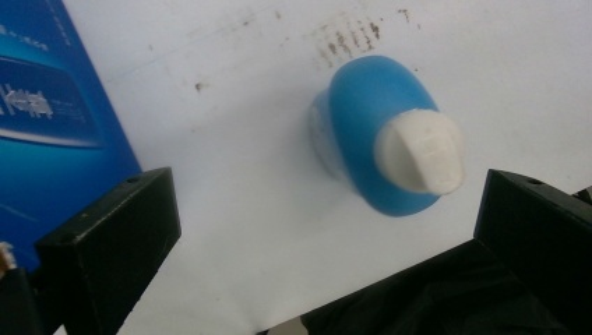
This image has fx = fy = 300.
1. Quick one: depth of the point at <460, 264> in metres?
That's 0.383 meters.
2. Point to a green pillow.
I don't see any green pillow in this image.
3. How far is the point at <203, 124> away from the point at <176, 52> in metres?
My estimate is 0.073 meters.
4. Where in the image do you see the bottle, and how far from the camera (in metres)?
<381, 150>, 0.120 meters
